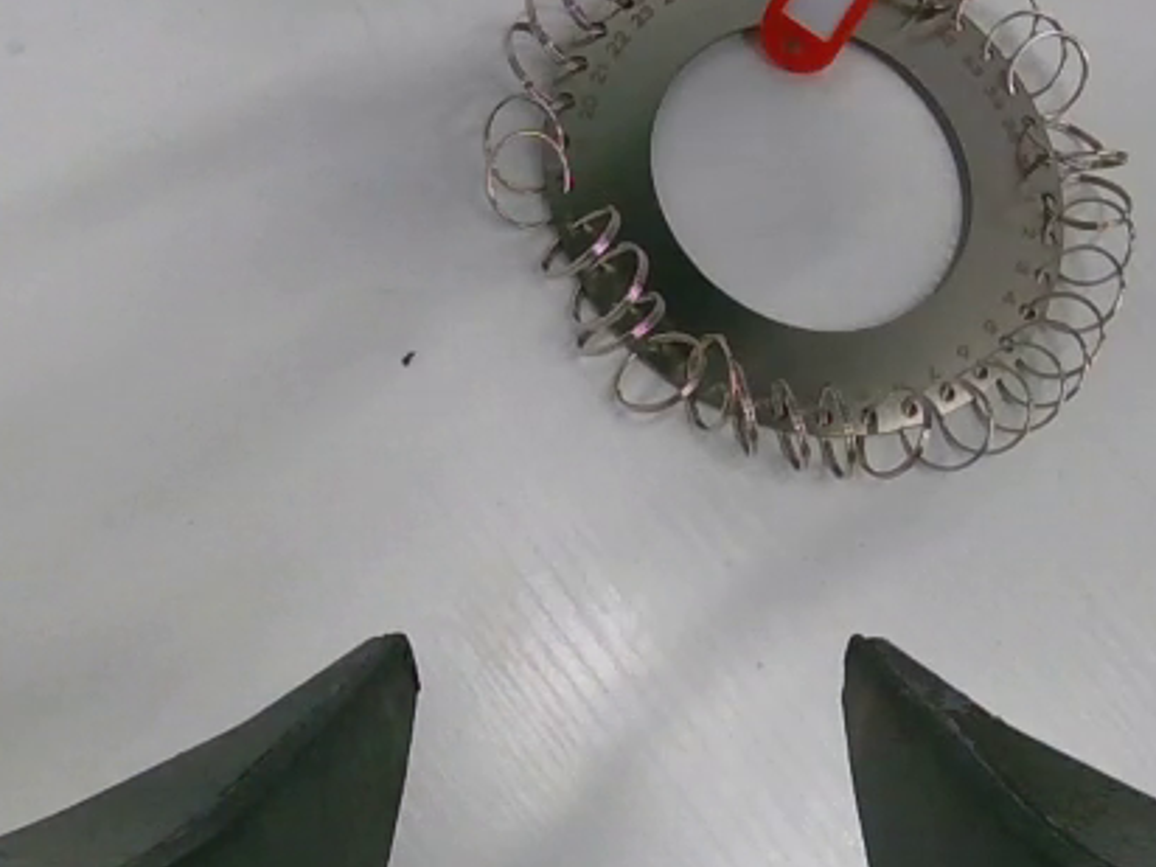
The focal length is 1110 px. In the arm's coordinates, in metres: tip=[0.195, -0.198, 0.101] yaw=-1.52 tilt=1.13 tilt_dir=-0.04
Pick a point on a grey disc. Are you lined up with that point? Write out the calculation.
Grey disc: pixel (952, 329)
Where the gripper would land if lowered vertically: (549, 710)
Offset right in the picture ≈ 0.100 m
Offset up in the picture ≈ 0.096 m
Picture right, in the arm's axes = (cos(yaw), sin(yaw)) = (cos(-1.52), sin(-1.52)) = (0.051, -0.999)
Picture up, in the arm's axes = (-sin(yaw), cos(yaw)) = (0.999, 0.051)
Move = offset right × picture right + offset up × picture up = 0.100 × (0.051, -0.999) + 0.096 × (0.999, 0.051) = (0.101, -0.095) m
New position = tip + move = (0.195, -0.198) + (0.101, -0.095) = (0.296, -0.293) m
Distance to move = √(0.101² + (-0.095)²) = 0.139 m
Lined up (within 0.02 m)? 0.139 ≥ 0.02, so no
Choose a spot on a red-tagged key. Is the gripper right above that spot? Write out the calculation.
Red-tagged key: pixel (815, 15)
Where the gripper would land if lowered vertically: (549, 710)
Offset right in the picture ≈ 0.063 m
Offset up in the picture ≈ 0.176 m
Picture right, in the arm's axes = (cos(yaw), sin(yaw)) = (cos(-1.52), sin(-1.52)) = (0.051, -0.999)
Picture up, in the arm's axes = (-sin(yaw), cos(yaw)) = (0.999, 0.051)
Move = offset right × picture right + offset up × picture up = 0.063 × (0.051, -0.999) + 0.176 × (0.999, 0.051) = (0.179, -0.054) m
New position = tip + move = (0.195, -0.198) + (0.179, -0.054) = (0.374, -0.252) m
Distance to move = √(0.179² + (-0.054)²) = 0.187 m
Lined up (within 0.02 m)? 0.187 ≥ 0.02, so no
